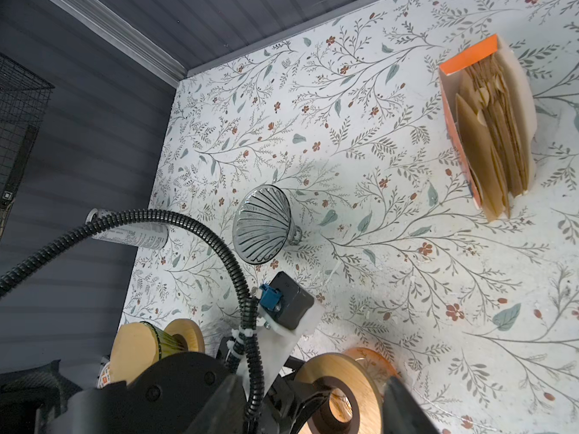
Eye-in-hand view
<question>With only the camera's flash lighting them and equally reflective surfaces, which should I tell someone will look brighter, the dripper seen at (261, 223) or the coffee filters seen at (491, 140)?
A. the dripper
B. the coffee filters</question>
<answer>B.</answer>
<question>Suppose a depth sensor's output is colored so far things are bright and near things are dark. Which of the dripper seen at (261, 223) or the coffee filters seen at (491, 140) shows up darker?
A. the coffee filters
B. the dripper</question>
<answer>A.</answer>
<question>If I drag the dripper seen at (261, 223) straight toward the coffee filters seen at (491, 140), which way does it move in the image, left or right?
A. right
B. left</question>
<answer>A.</answer>
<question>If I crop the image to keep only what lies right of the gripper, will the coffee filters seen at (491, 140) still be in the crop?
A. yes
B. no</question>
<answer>A.</answer>
